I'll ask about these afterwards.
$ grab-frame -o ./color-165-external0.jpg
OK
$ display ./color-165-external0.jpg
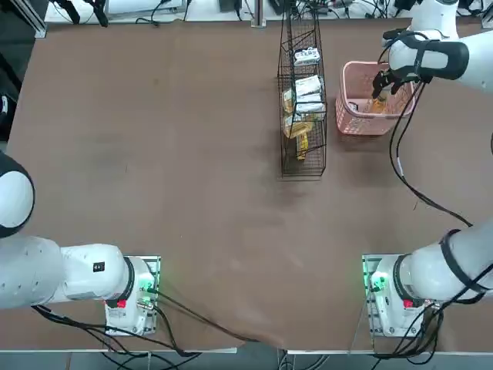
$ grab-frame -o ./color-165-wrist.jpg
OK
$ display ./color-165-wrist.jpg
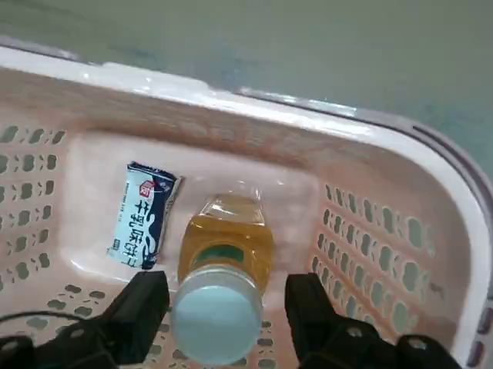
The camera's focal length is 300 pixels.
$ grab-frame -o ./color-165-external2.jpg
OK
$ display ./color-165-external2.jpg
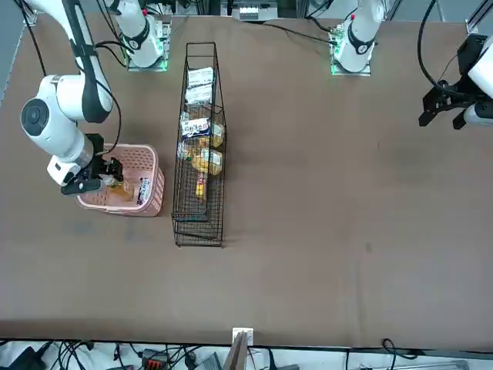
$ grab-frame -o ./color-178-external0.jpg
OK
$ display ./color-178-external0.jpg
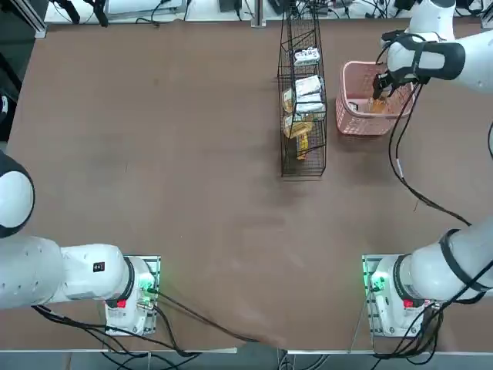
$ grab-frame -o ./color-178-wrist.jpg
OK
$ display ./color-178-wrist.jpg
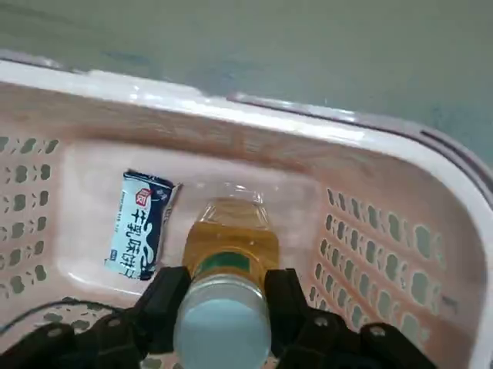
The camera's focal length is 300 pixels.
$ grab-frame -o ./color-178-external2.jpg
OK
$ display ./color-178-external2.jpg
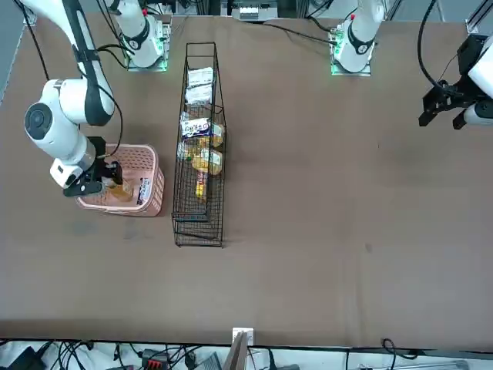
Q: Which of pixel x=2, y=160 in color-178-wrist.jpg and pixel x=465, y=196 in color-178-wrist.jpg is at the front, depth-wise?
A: pixel x=465, y=196 in color-178-wrist.jpg
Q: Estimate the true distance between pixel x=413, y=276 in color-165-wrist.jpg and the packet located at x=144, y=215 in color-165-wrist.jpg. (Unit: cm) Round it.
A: 21
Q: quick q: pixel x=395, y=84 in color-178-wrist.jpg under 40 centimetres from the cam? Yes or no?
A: yes
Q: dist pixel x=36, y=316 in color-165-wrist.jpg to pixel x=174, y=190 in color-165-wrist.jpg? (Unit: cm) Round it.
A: 14
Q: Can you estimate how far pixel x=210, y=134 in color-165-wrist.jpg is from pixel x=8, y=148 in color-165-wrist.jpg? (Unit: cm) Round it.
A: 14
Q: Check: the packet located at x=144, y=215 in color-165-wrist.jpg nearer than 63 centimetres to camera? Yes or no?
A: yes
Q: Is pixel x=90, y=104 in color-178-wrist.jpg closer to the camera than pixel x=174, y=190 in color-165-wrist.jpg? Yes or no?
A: yes
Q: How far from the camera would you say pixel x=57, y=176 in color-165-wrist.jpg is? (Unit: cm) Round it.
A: 26
